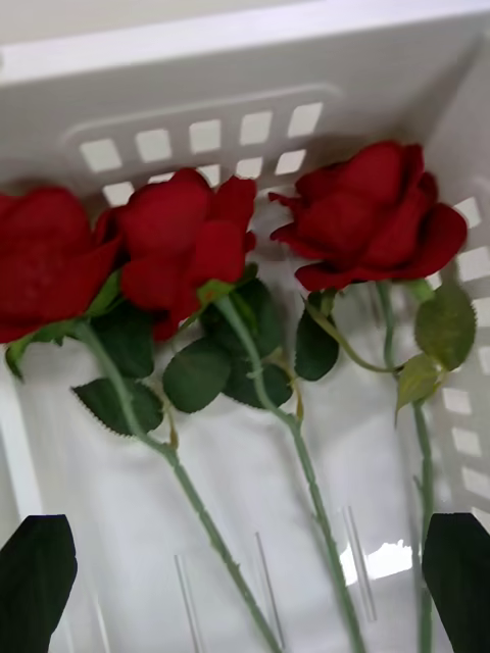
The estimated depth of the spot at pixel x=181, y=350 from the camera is 22.5 centimetres.
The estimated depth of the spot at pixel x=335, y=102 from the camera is 18.6 centimetres.
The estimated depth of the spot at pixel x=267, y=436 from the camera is 25.0 centimetres.
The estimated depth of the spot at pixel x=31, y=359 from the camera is 24.6 centimetres.
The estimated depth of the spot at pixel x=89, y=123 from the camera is 16.5 centimetres.
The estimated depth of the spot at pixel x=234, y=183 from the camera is 18.7 centimetres.
